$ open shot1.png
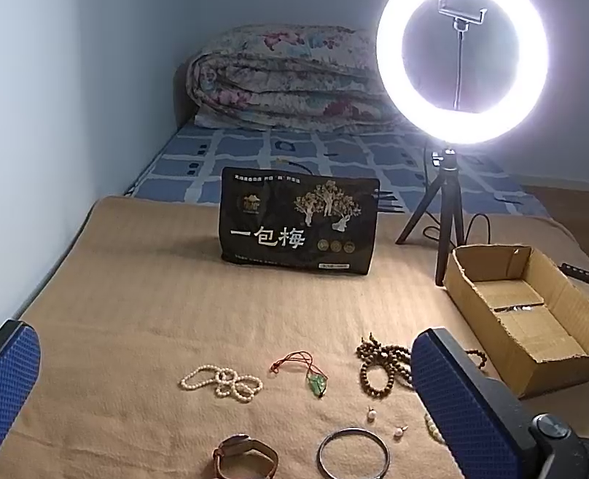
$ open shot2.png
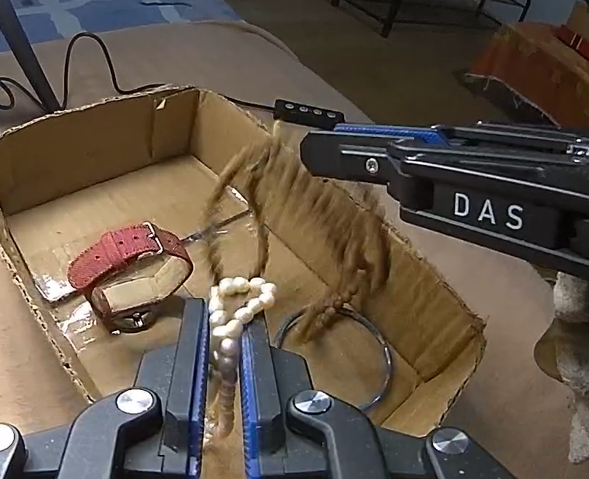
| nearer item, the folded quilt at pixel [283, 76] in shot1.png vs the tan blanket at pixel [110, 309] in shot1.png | The tan blanket. |
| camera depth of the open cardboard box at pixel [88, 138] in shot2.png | 10 inches. |
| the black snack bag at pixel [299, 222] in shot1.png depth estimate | 26 inches. |
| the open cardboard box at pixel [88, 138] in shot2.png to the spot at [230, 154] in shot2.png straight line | 4 inches. |
